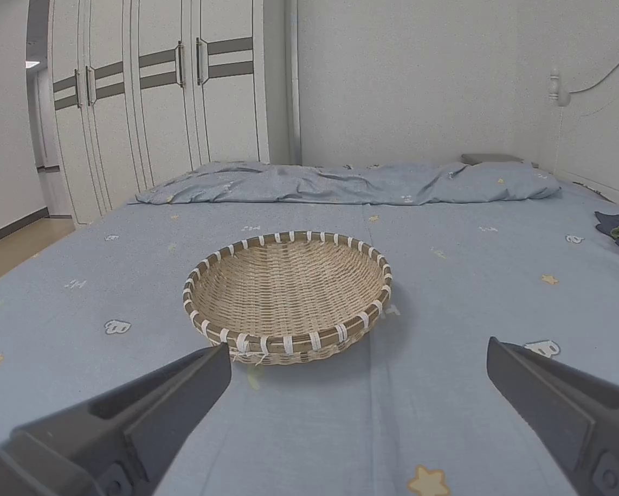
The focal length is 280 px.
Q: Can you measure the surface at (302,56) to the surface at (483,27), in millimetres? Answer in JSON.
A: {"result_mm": 1256}
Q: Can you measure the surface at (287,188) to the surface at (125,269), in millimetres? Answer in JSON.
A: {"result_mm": 542}
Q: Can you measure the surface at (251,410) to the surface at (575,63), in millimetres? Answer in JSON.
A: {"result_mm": 1744}
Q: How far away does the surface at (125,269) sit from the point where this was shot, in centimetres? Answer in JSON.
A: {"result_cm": 58.1}
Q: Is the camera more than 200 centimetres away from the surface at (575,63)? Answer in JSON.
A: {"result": false}
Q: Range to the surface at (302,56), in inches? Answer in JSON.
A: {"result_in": 62.0}
